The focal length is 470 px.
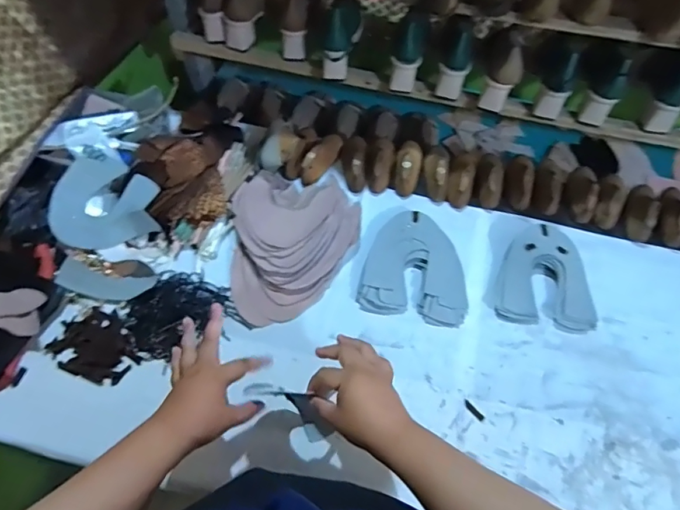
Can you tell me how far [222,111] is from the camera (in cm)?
104.3

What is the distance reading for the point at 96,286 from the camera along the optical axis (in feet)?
2.637

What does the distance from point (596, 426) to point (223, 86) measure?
1.005 meters

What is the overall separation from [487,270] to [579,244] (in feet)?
0.575

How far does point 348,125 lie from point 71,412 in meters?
0.765

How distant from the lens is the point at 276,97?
44.43 inches

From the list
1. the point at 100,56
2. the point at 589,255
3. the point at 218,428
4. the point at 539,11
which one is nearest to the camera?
the point at 218,428

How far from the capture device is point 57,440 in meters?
0.694

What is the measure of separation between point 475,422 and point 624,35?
64.3 centimetres

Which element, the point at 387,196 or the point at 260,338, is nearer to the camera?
the point at 260,338

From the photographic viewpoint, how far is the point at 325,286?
2.663 feet

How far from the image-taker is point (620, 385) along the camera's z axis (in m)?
0.739

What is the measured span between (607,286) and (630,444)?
25.9 centimetres

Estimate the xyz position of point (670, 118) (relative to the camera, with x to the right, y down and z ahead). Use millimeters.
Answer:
(599, -249, 837)

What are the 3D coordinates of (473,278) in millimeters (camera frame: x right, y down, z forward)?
(237, 41, 827)

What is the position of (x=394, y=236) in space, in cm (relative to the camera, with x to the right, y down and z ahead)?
(9.9, -3.6, 84.7)

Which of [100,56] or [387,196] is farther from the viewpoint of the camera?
[100,56]

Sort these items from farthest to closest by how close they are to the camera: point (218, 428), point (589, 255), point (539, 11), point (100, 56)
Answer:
point (100, 56) > point (589, 255) > point (539, 11) > point (218, 428)

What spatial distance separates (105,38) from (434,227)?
869 millimetres

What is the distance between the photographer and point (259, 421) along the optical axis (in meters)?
0.693

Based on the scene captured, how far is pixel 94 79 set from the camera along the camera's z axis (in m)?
1.076

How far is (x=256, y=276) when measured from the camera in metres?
0.806

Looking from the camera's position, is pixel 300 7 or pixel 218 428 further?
pixel 300 7
